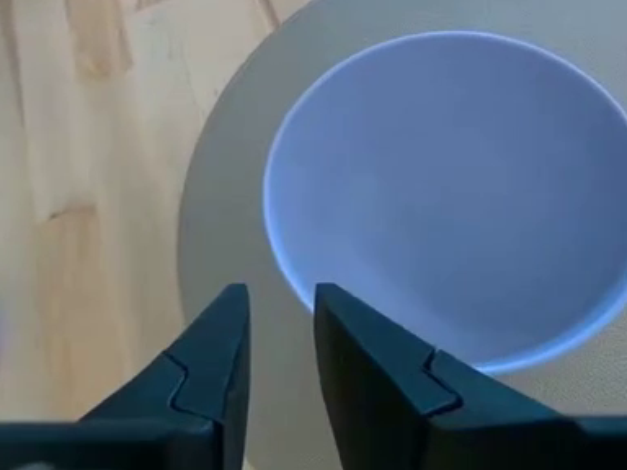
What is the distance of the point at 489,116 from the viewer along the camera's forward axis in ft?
0.866

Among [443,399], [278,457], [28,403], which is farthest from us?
[28,403]

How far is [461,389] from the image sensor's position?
0.229ft

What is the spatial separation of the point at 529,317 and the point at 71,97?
12.36 inches

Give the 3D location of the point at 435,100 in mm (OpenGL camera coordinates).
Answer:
(57, 65, -264)

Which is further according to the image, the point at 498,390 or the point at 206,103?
the point at 206,103

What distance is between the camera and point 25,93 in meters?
0.360

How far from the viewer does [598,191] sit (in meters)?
0.233

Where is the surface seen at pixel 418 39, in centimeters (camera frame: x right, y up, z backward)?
(4.7, 8.8, -24.5)

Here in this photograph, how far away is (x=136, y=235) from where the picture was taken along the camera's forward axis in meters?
0.314

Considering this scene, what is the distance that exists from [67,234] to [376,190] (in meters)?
0.191

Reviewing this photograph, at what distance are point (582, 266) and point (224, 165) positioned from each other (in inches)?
7.63

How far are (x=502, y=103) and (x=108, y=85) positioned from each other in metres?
0.251

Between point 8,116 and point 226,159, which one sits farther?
point 8,116

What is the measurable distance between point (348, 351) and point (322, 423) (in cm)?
19.1

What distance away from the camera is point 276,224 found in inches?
8.94

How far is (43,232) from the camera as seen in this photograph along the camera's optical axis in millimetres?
322

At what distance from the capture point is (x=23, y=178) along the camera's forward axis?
0.337 meters

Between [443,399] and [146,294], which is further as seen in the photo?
[146,294]

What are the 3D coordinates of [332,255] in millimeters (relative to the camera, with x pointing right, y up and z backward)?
(9, -10, -273)

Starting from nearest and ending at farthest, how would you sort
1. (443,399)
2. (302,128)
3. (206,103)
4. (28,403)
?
(443,399) < (302,128) < (28,403) < (206,103)

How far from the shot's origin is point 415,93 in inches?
10.31

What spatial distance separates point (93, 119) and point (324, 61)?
6.25 inches
